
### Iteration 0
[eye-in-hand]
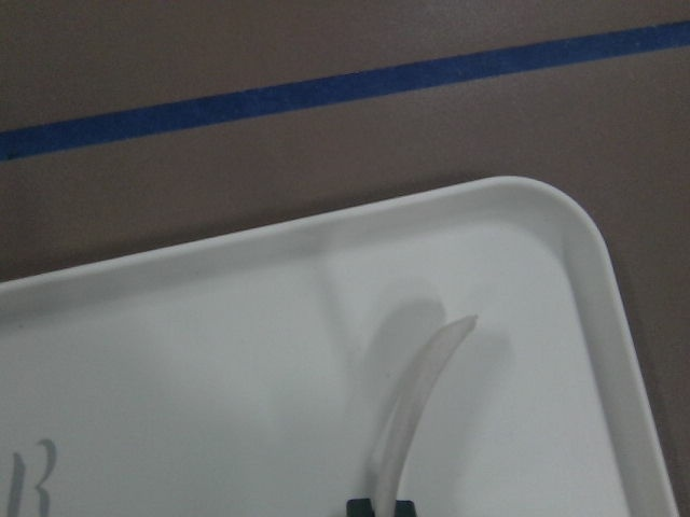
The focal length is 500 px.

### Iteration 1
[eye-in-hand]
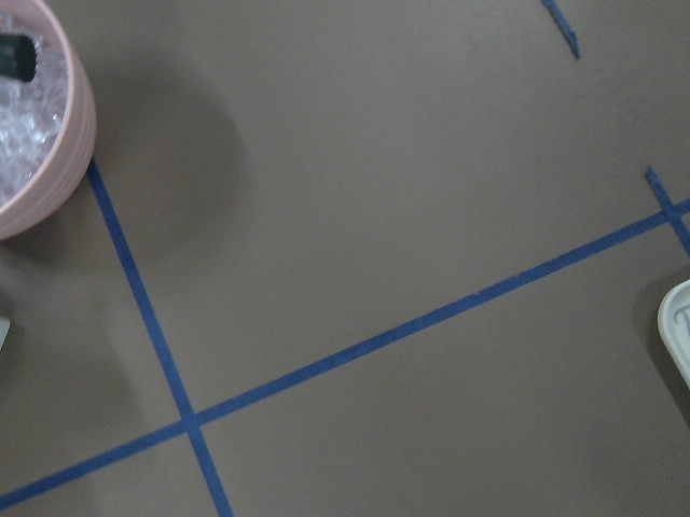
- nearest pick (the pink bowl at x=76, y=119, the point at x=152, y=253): pink bowl at x=76, y=119
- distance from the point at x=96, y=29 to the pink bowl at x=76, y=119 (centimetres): 14
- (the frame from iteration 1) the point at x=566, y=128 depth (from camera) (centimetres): 40
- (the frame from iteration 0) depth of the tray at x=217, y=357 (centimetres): 16
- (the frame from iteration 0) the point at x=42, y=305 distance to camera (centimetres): 16
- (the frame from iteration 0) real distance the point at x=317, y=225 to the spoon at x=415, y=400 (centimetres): 7
